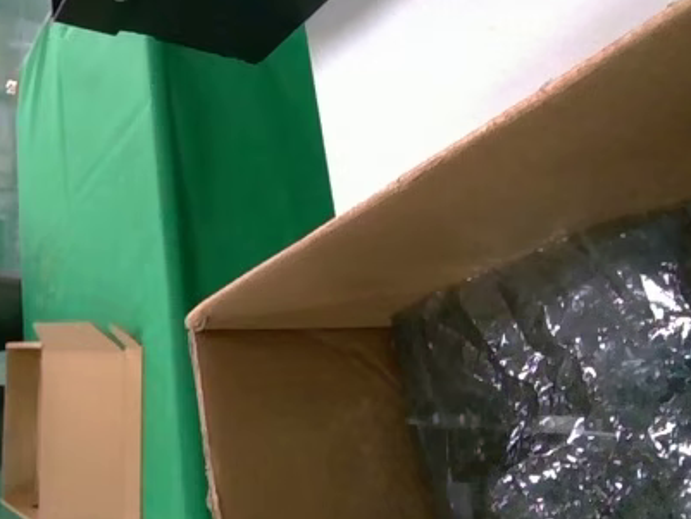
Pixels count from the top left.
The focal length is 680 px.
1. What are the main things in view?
Cardboard boxes, dark shiny plastic, green cloth, a black object and a white surface
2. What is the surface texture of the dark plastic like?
It is crinkled and glossy, with many bright reflections.
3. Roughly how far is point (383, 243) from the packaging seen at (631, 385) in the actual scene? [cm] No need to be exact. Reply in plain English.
Approximately 10 cm.
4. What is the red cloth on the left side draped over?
The cloth on the left is green, not red, and what lies beneath it can't be seen.
